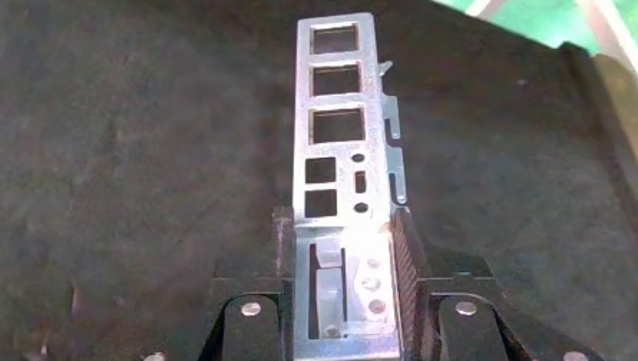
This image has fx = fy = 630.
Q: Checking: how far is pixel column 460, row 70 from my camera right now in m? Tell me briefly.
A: Approximately 0.349 metres.
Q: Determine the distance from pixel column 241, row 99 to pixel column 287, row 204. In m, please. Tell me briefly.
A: approx 0.050 metres
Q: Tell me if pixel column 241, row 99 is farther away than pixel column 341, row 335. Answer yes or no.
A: yes
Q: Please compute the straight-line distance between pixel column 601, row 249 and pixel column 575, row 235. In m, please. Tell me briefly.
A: About 0.018 metres, straight-line.
